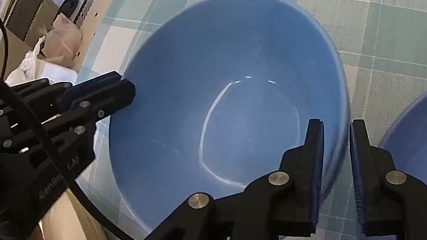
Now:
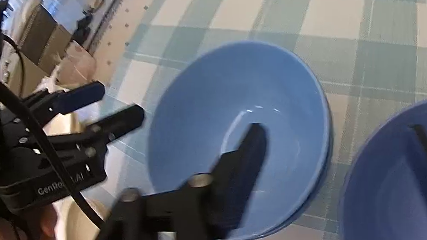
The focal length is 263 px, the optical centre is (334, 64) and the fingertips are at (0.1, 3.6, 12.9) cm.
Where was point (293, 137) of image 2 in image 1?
[292, 115]
